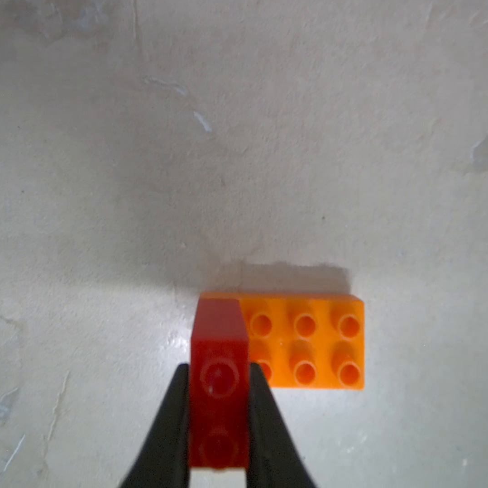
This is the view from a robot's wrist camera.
Which way should the end effector shift to line up with the orange brick seen at (313, 344), left or right?
right
How far forward along the gripper's pointing direction does the orange brick seen at (313, 344) sit relative to the gripper's fingertips, in centimeters? No need to be exact. Leave out the unit.
2
